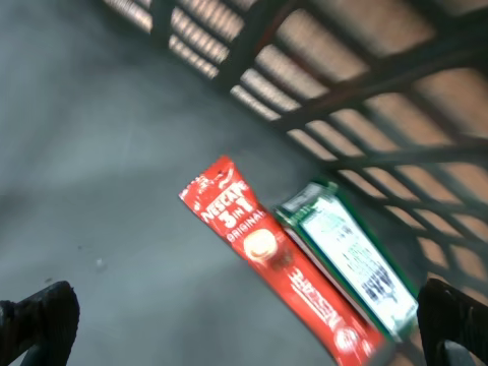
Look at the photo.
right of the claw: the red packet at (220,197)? no
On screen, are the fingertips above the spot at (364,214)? no
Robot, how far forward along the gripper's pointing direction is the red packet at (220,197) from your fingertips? 89 mm
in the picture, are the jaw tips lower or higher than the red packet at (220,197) lower
